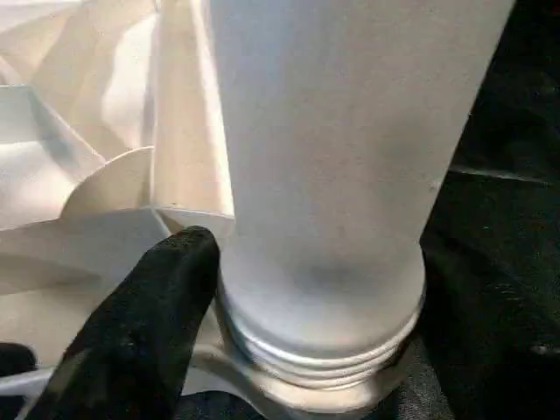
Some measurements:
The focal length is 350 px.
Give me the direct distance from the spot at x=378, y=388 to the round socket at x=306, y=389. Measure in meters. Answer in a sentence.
Measured point to point, the spot at x=378, y=388 and the round socket at x=306, y=389 are 0.016 meters apart.
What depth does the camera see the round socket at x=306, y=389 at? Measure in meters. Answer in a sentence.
The depth of the round socket at x=306, y=389 is 0.077 meters.
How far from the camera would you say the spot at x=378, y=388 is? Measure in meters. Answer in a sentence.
The camera is separated from the spot at x=378, y=388 by 0.078 meters.
